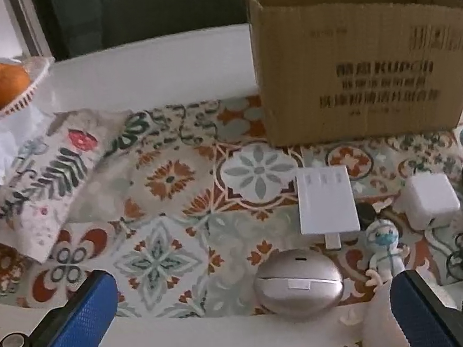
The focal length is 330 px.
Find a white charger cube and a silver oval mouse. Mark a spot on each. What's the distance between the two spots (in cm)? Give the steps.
White charger cube: at (429, 200), depth ≈ 24.8 cm
Silver oval mouse: at (294, 283), depth ≈ 21.5 cm
Difference across the image ≈ 12.9 cm
Depth difference = 24.8 - 21.5 = 3.3 cm
Straight-line distance = sqrt(difference across the image^2 + depth difference^2) = sqrt(12.9^2 + 3.3^2) = 13.3 cm
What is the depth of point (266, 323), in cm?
22.4
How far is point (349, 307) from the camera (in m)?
0.23
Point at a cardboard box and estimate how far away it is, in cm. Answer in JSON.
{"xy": [354, 55], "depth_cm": 26.8}
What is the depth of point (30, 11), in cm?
126.9
